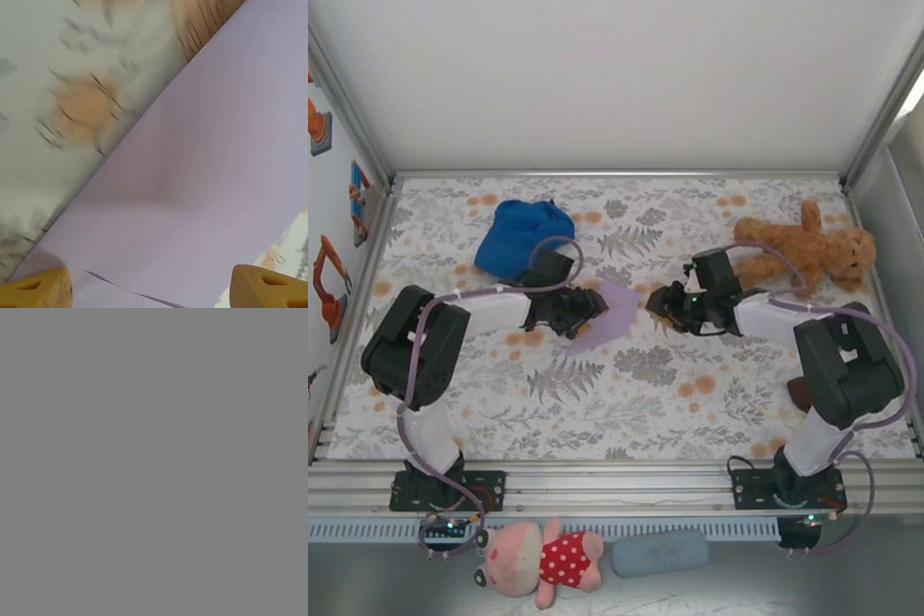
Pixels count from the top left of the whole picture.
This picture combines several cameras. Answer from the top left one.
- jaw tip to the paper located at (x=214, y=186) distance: 3.9cm
